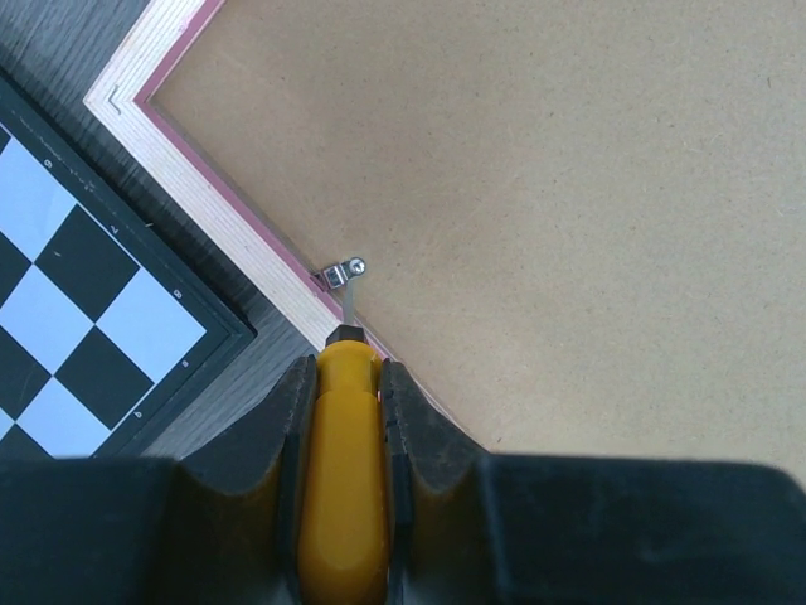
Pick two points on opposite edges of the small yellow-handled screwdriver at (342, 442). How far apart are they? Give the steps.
Actual size: about 1.2 cm
Opposite edges: (310, 442), (383, 444)
Apparent size = sqrt((383 - 310)^2 + (444 - 442)^2) = 73 px
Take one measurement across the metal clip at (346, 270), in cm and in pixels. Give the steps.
Actual size: about 1.9 cm
Opposite edges: (320, 284), (364, 262)
Apparent size = sqrt((364 - 320)^2 + (284 - 262)^2) = 49 px
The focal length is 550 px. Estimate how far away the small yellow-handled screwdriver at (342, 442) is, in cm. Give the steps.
Depth = focal length * actual size / apparent size = 550 * 1.2 / 73 = 9.0 cm
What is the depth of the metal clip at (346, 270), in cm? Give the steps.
Depth = focal length * actual size / apparent size = 550 * 1.9 / 49 = 21.3 cm
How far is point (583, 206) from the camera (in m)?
0.183
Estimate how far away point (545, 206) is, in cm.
18.6
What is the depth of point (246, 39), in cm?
19.1
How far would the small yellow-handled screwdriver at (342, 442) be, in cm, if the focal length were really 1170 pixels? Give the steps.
Depth = focal length * actual size / apparent size = 1170 * 1.2 / 73 = 19.2 cm
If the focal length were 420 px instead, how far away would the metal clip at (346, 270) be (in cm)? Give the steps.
Depth = focal length * actual size / apparent size = 420 * 1.9 / 49 = 16.3 cm
